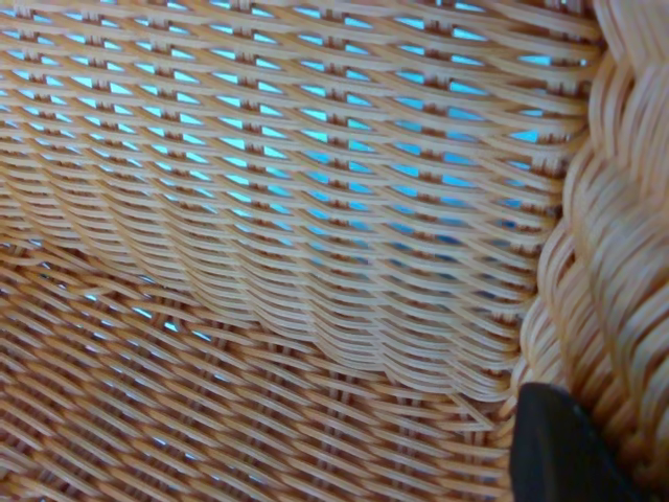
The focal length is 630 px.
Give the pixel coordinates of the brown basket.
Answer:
[294, 241]

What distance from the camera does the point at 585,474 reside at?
0.09m
